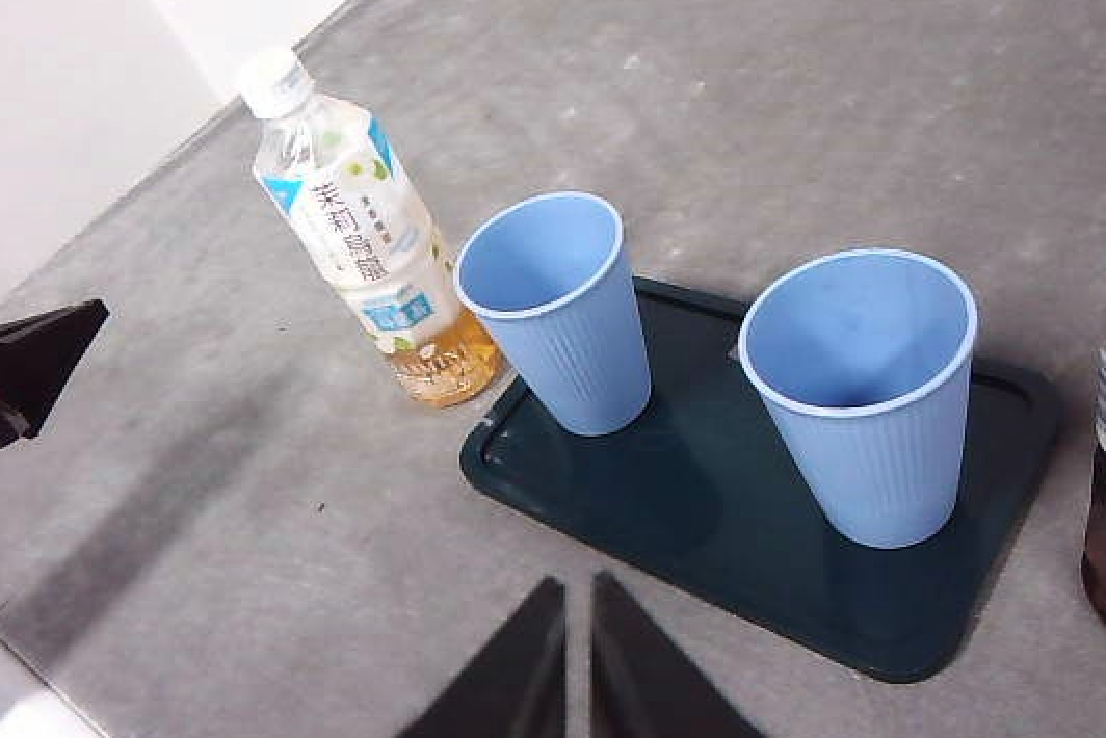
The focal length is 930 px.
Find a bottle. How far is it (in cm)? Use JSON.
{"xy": [329, 167], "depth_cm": 42.3}
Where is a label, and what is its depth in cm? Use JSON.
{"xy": [356, 213], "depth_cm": 43.7}
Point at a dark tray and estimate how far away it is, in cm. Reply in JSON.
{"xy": [693, 493], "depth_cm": 44.5}
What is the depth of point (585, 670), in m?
0.407
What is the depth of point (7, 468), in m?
0.649
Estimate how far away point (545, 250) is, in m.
0.467
